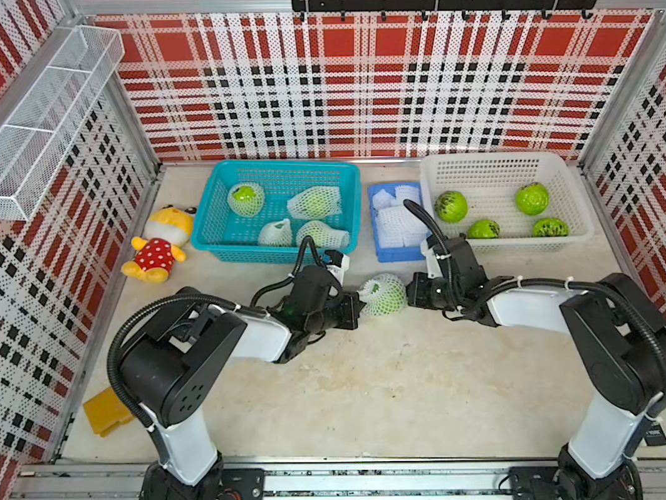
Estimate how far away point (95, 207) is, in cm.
101.7
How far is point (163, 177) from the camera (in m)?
1.224
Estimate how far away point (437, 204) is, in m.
1.089
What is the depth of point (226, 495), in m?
0.742
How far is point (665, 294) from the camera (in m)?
0.981
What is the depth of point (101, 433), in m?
0.800
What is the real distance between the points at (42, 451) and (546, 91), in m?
1.296
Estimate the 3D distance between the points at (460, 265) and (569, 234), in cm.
38.6
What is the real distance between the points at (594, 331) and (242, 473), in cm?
60.4
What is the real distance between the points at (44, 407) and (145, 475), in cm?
32.0
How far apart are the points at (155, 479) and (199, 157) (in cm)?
79.4
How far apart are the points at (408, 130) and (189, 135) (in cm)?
58.2
